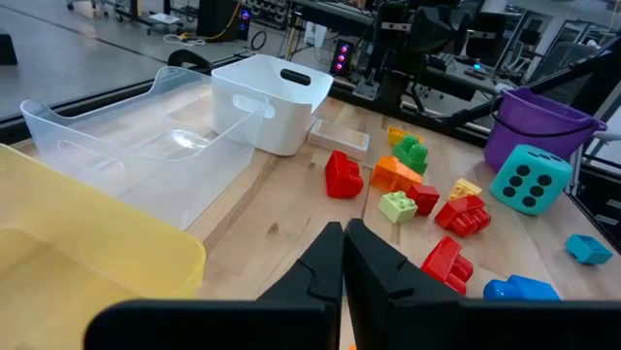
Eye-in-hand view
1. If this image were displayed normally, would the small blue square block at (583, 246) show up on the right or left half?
right
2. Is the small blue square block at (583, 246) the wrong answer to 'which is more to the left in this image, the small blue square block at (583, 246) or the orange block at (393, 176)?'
yes
